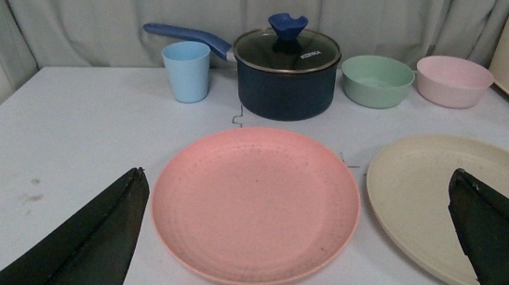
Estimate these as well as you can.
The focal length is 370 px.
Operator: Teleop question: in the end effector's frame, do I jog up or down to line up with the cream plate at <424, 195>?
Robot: down
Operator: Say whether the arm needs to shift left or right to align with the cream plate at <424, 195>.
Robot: right
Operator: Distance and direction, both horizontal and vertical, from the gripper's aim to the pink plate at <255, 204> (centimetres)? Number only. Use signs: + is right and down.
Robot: -1.0, 25.9
